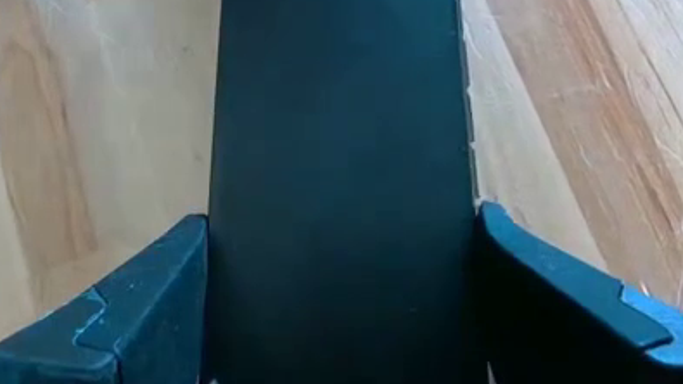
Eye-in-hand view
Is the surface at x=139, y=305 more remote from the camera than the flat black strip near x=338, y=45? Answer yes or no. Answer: No.
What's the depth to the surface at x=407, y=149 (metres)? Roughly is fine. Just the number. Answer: 0.10
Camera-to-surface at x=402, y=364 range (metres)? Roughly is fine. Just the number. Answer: 0.10
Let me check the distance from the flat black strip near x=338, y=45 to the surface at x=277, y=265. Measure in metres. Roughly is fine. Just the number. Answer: 0.04
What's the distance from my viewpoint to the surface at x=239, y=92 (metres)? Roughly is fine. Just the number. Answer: 0.11
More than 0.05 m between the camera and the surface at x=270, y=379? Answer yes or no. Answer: Yes.
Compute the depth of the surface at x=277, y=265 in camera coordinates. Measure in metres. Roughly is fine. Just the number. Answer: 0.10
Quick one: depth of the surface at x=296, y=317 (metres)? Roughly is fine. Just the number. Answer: 0.10
